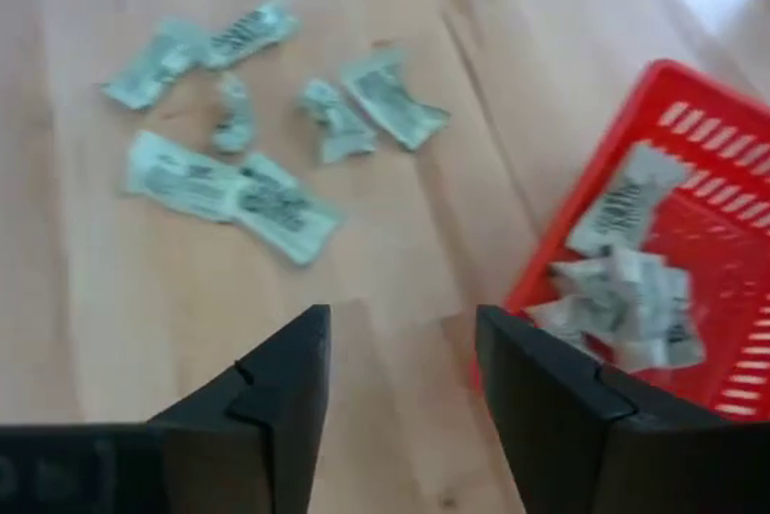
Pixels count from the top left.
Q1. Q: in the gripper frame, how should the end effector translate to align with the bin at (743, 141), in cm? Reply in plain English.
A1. Lining the jaws up with the bin at (743, 141) requires a translation of 14.2 cm right and 3.0 cm up.

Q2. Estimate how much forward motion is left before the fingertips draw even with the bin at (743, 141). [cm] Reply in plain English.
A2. Along where the gripper points, the separation between its tips and the bin at (743, 141) is 10.0 cm.

